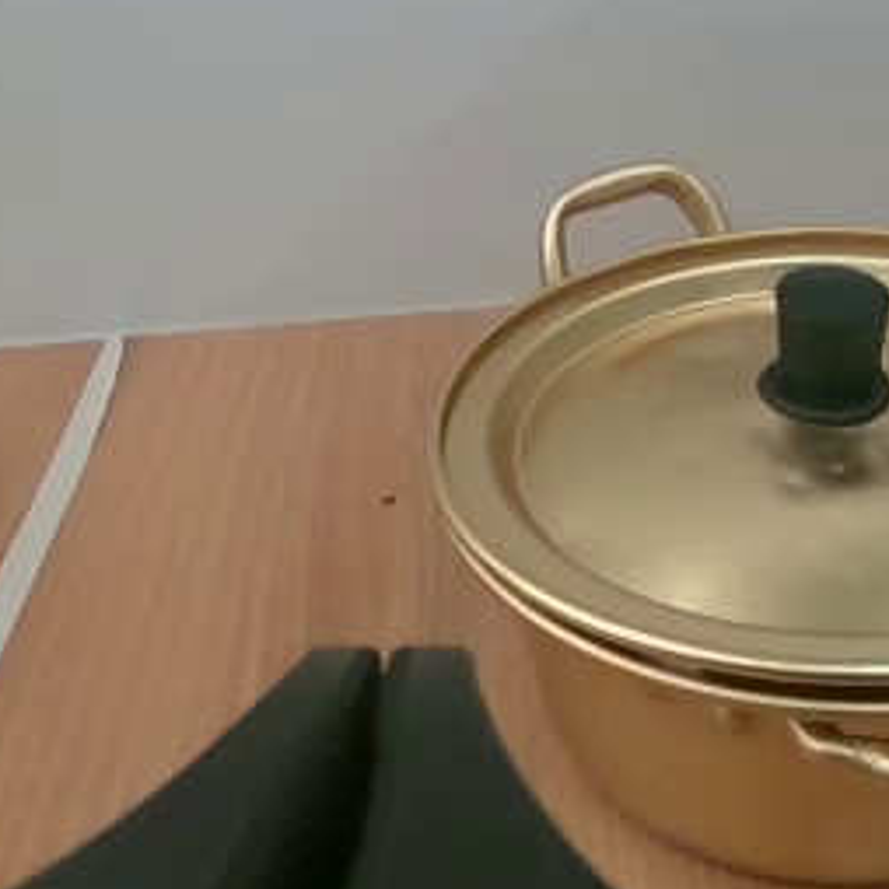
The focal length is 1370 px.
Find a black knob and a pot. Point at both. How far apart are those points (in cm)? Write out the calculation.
Black knob: pixel (824, 348), depth: about 27.0 cm
Pot: pixel (859, 726), depth: about 22.2 cm
Difference in the image plane: about 6.3 cm
Depth difference = 27.0 - 22.2 = 4.8 cm
Total distance = sqrt(difference in the image plane^2 + depth difference^2) = sqrt(6.3^2 + 4.8^2) = 7.9 cm
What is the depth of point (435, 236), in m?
0.49
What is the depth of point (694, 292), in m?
0.35
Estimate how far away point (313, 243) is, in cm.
48.6
